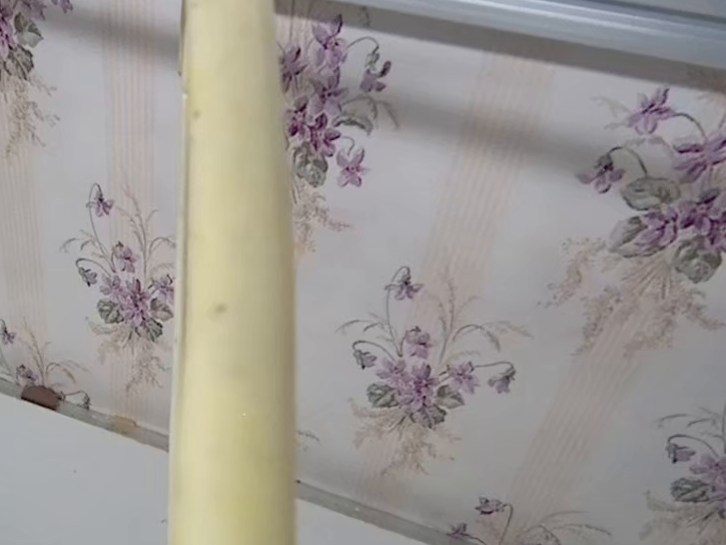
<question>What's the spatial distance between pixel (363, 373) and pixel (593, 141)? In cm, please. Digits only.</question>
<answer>21.2</answer>
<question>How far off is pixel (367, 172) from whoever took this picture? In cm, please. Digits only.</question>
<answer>44.8</answer>
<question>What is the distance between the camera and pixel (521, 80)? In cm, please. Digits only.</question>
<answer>40.9</answer>
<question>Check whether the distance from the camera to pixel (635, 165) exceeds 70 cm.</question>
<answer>no</answer>
